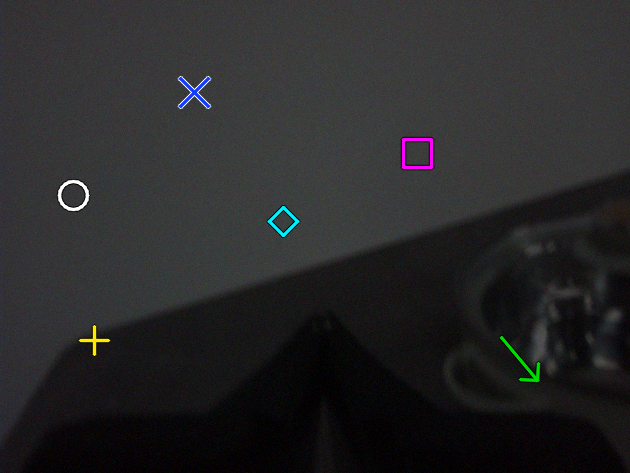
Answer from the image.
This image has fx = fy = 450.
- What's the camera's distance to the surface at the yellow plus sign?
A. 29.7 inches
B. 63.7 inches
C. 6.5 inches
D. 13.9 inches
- A
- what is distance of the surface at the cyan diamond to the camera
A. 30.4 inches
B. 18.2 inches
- A
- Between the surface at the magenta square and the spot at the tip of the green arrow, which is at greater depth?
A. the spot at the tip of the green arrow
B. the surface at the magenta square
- B
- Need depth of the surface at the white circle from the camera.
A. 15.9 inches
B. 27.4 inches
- B
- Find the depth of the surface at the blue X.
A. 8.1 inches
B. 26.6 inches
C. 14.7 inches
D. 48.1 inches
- B
